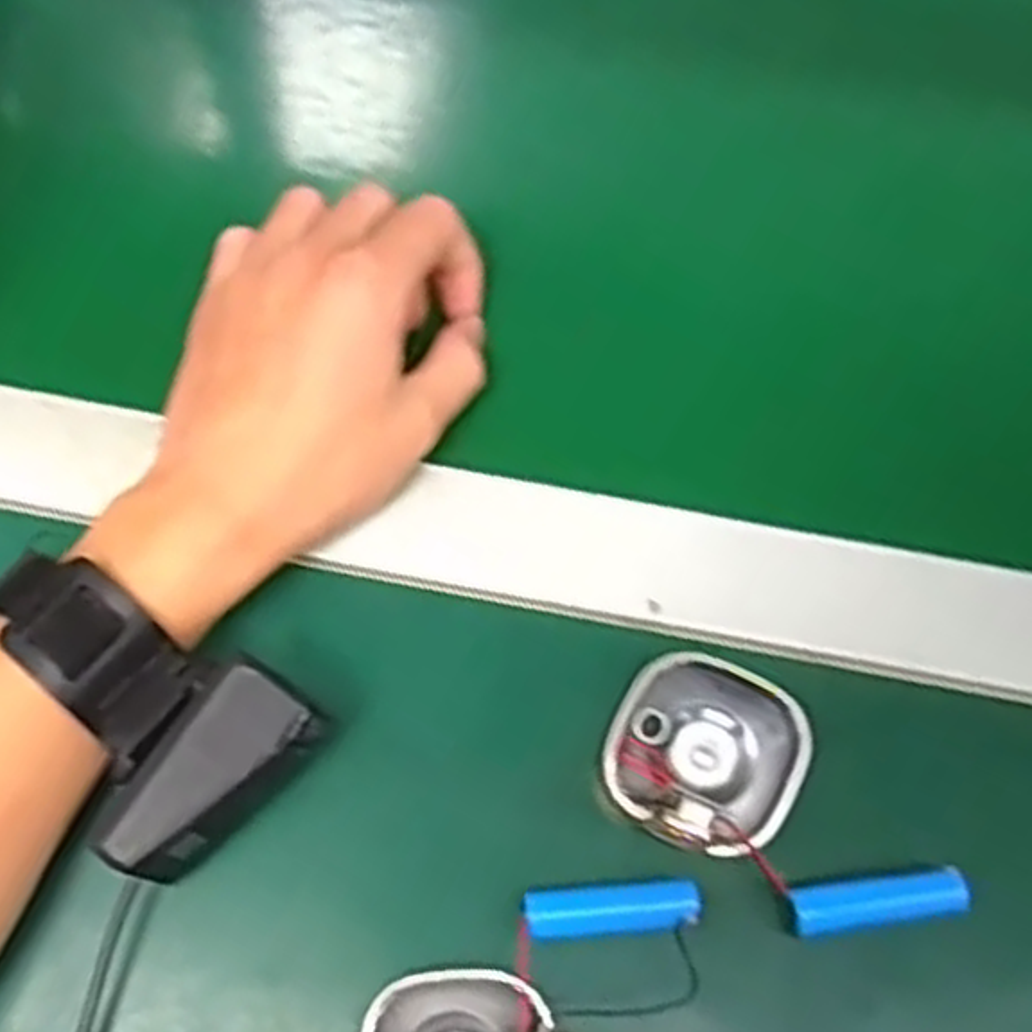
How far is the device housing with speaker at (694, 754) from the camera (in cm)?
37.9
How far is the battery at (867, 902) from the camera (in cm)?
36.6
